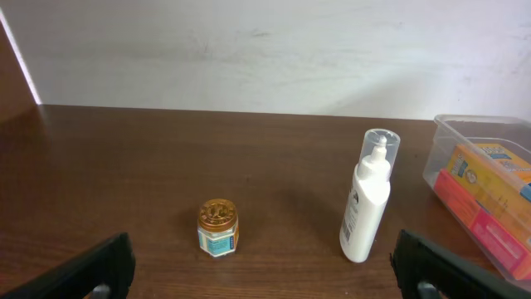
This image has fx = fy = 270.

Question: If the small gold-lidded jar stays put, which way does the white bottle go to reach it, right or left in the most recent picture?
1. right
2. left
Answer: 2

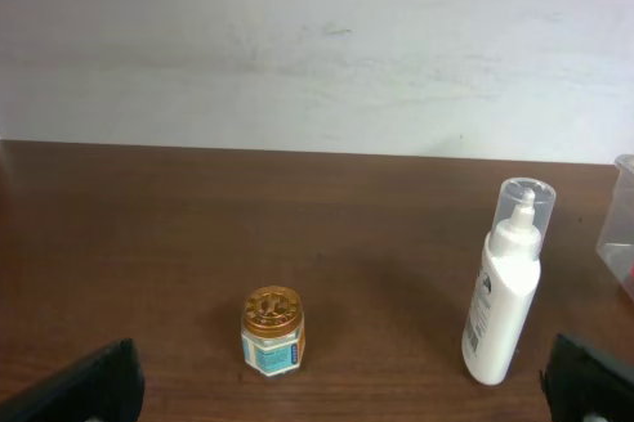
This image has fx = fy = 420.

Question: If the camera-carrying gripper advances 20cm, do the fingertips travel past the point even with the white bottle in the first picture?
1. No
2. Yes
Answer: 2

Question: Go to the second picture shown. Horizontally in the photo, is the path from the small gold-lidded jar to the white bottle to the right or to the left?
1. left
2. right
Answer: 2

